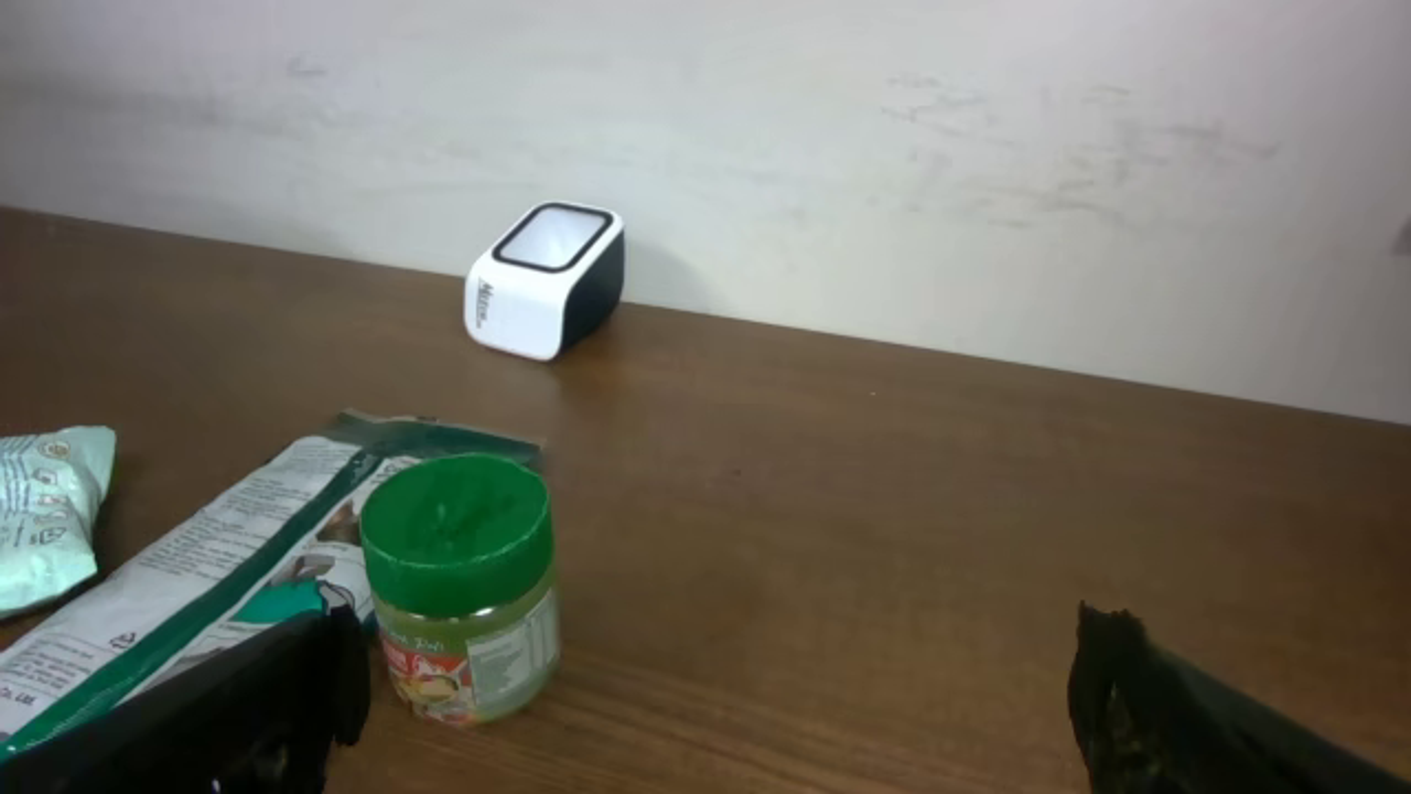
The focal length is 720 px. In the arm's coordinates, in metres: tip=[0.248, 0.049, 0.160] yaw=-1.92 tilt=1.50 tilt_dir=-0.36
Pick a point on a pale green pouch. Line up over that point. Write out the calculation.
Pale green pouch: at (56, 464)
Where the gripper would land: below the picture
Error right in the picture ≈ -0.282 m
Error up in the picture ≈ 0.194 m
Picture right, in the arm's axes = (cos(yaw), sin(yaw)) = (cos(-1.92), sin(-1.92)) = (-0.342, -0.940)
Picture up, in the arm's axes = (-sin(yaw), cos(yaw)) = (0.940, -0.342)
Move = error right * picture right + error up * picture up = -0.282 * (-0.342, -0.940) + 0.194 * (0.940, -0.342) = (0.279, 0.199) m
Goal = tip + move = (0.248, 0.049) + (0.279, 0.199) = (0.527, 0.248) m
Distance to move = sqrt(0.279^2 + 0.199^2) = 0.343 m
Already lined up (within 0.02 m)? 0.343 >= 0.02, so no
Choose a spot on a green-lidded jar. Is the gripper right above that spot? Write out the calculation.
Green-lidded jar: at (457, 526)
Where the gripper would land: below the picture
Error right in the picture ≈ -0.080 m
Error up in the picture ≈ 0.129 m
Picture right, in the arm's axes = (cos(yaw), sin(yaw)) = (cos(-1.92), sin(-1.92)) = (-0.342, -0.940)
Picture up, in the arm's axes = (-sin(yaw), cos(yaw)) = (0.940, -0.342)
Move = error right * picture right + error up * picture up = -0.080 * (-0.342, -0.940) + 0.129 * (0.940, -0.342) = (0.149, 0.031) m
Goal = tip + move = (0.248, 0.049) + (0.149, 0.031) = (0.397, 0.080) m
Distance to move = sqrt(0.149^2 + 0.031^2) = 0.152 m
Lined up (within 0.02 m)? 0.152 >= 0.02, so no
